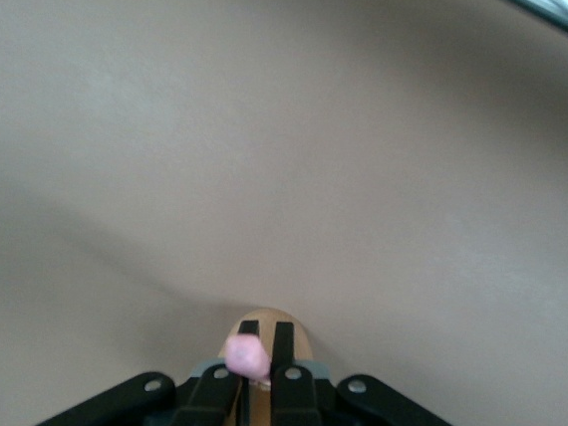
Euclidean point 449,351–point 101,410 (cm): 34.3
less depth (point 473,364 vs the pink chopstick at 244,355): pink chopstick at 244,355
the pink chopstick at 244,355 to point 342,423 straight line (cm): 3.8
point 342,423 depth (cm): 10.8
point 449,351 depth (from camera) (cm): 36.4
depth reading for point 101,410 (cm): 10.1
